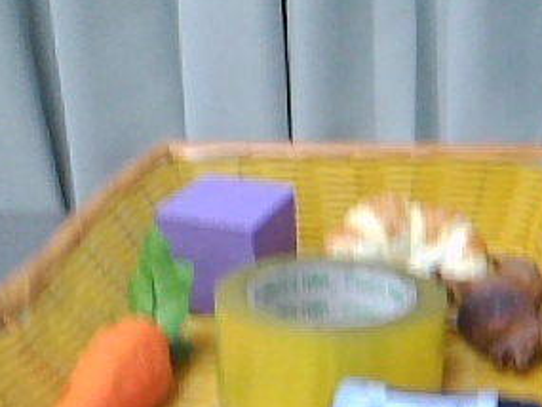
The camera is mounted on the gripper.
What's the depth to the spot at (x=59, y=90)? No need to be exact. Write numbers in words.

Eighty-one centimetres.

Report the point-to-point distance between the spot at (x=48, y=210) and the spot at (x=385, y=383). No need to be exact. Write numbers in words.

Fifty centimetres.

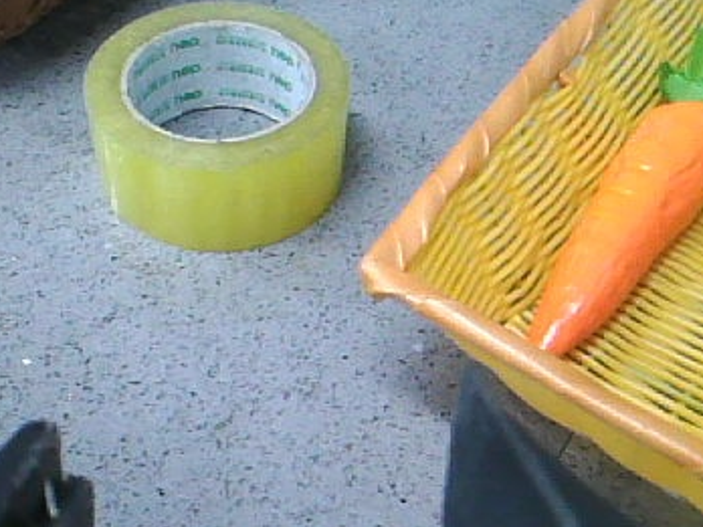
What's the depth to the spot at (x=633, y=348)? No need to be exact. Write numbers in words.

Thirty-eight centimetres.

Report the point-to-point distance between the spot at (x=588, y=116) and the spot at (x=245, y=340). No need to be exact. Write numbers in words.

Seventeen centimetres.

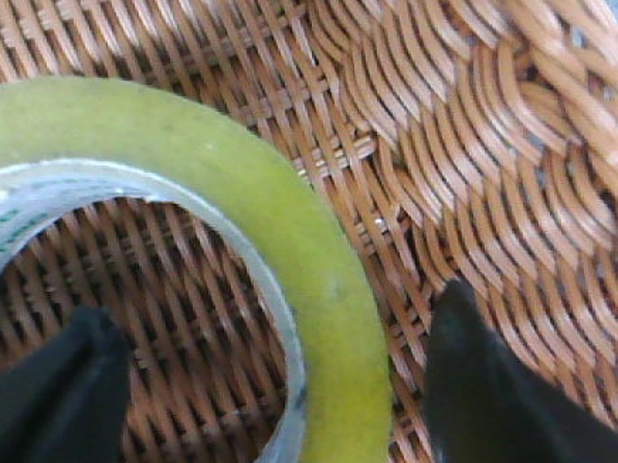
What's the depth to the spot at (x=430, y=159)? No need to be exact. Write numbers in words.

Sixteen centimetres.

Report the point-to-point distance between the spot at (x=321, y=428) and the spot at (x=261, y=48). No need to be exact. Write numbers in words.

Ten centimetres.

